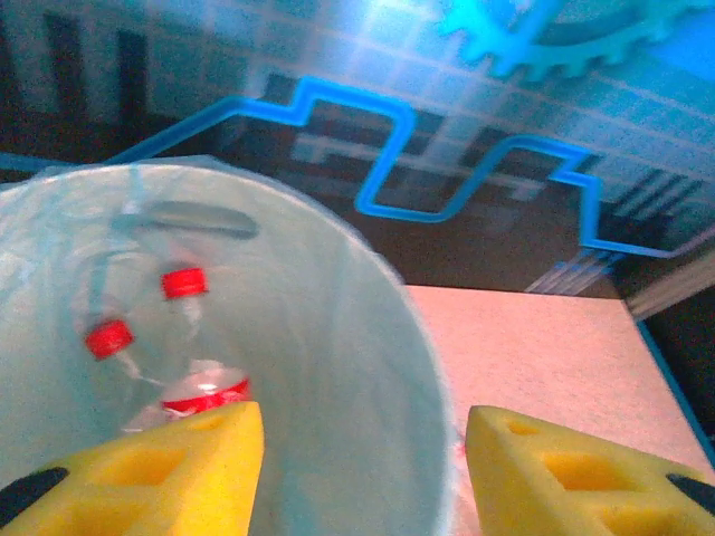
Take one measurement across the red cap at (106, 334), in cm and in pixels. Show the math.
True size ≈ 2.4 cm
Opposite edges: (101, 324), (116, 352)
Size in the image = √((116 - 101)² + (352 - 324)²) = 32 px
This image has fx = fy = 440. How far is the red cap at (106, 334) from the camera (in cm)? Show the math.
Distance from the camera = focal length × true size / size in the image = 440 × 2.4 / 32 = 33.0 cm
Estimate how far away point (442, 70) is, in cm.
37.2
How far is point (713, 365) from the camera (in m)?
0.750
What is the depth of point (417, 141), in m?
0.436
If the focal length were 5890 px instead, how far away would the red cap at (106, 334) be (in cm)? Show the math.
Distance from the camera = focal length × true size / size in the image = 5890 × 2.4 / 32 = 441.8 cm
